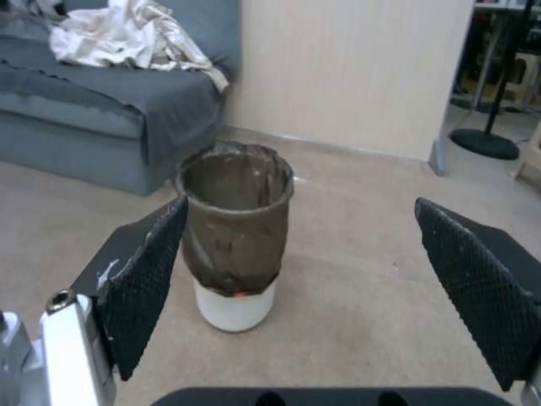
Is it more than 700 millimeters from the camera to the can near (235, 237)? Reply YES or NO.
NO
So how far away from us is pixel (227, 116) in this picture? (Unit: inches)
63.1 inches
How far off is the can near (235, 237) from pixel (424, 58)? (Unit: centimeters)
129.7 centimeters
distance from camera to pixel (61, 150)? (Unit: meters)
0.997 meters
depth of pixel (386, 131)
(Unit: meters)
1.468 meters
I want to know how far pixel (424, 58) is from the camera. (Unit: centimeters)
132.9 centimeters
